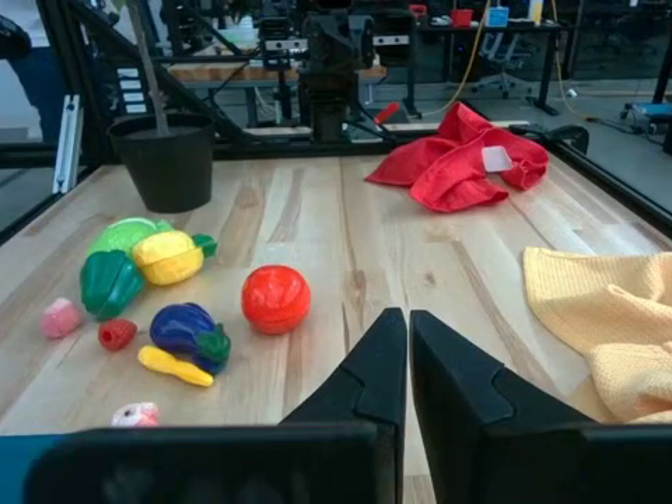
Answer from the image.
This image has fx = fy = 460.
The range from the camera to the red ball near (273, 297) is 13.9 inches.
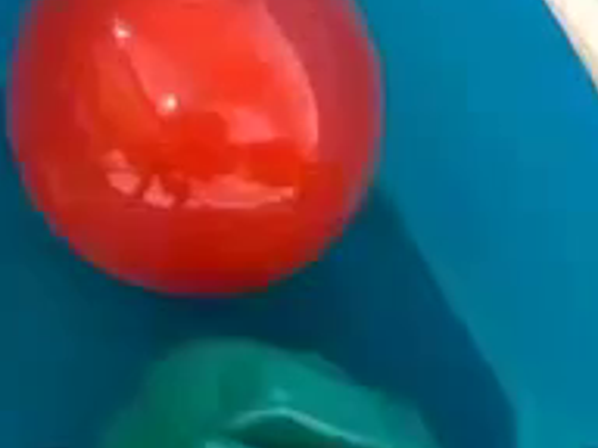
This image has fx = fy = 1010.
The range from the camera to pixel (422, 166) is 7.1 inches.
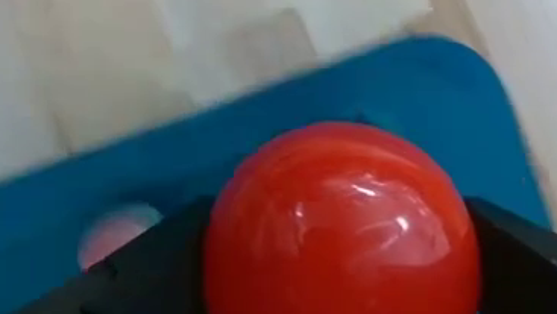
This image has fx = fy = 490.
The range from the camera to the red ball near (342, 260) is 3.1 inches.
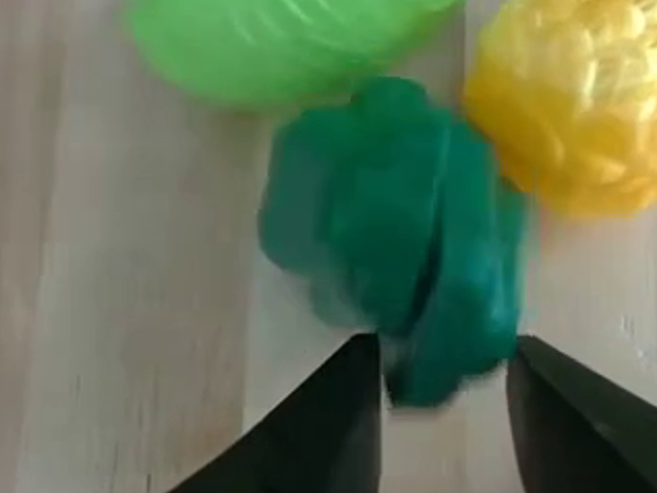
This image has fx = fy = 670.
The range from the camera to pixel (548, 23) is 4.5 inches.
